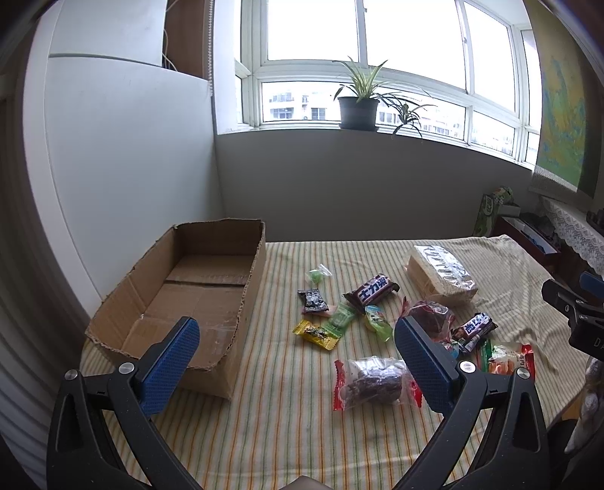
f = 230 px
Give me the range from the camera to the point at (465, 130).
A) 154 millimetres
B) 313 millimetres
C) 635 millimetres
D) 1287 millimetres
D)

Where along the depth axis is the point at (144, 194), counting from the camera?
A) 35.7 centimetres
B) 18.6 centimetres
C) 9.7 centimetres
A)

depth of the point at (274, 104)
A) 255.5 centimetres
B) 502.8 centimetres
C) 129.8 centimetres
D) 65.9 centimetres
C)

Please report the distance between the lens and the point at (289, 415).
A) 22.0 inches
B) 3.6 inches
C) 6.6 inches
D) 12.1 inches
C)

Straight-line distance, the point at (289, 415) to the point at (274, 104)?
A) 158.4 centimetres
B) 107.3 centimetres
A)

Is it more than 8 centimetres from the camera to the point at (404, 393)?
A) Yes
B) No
A)

